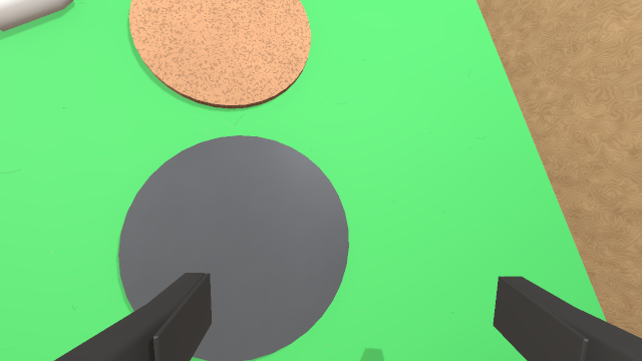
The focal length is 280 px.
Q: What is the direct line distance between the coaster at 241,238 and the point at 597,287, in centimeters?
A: 61.6 centimeters
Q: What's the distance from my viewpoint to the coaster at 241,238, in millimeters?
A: 130 millimeters
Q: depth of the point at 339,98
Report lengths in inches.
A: 6.3 inches
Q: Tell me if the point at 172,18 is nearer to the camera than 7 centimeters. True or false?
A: false
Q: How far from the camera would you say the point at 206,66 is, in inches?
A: 5.5 inches
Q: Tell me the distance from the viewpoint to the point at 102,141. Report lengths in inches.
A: 5.0 inches
